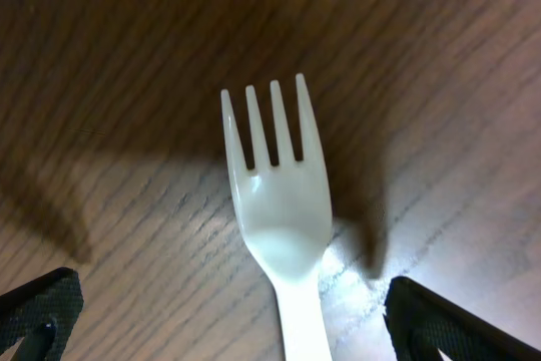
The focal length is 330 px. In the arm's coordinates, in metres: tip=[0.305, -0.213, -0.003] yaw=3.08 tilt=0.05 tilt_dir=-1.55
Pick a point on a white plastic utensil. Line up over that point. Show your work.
White plastic utensil: at (281, 194)
Where the gripper would land: (230, 277)
Gap right in the picture ≈ 0.013 m
Gap up in the picture ≈ 0.031 m
Picture right, in the arm's axes = (cos(yaw), sin(yaw)) = (cos(3.08), sin(3.08)) = (-0.998, 0.062)
Picture up, in the arm's axes = (-sin(yaw), cos(yaw)) = (-0.062, -0.998)
Move = gap right * picture right + gap up * picture up = 0.013 * (-0.998, 0.062) + 0.031 * (-0.062, -0.998) = (-0.015, -0.030) m
New position = tip + move = (0.305, -0.213) + (-0.015, -0.030) = (0.290, -0.243) m
Distance to move = sqrt((-0.015)^2 + (-0.030)^2) = 0.034 m
Already lined up (within 0.02 m)? 0.034 >= 0.02, so no
